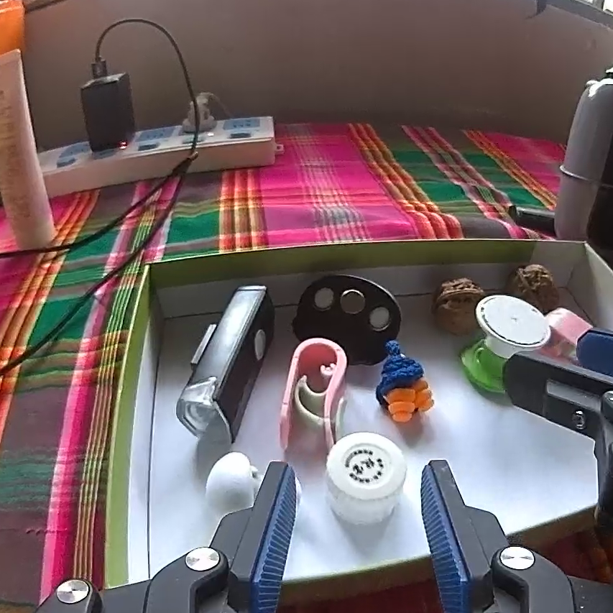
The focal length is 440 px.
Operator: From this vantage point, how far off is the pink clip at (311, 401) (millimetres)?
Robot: ~167 mm
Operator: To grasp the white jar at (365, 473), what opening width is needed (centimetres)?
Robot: ~2.6 cm
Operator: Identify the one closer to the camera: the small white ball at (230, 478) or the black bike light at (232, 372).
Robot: The small white ball
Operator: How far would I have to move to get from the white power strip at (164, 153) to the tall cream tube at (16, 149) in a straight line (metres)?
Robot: ~0.135 m
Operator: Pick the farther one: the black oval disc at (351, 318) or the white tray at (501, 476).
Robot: The black oval disc
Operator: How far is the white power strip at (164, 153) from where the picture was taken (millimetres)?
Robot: ~315 mm
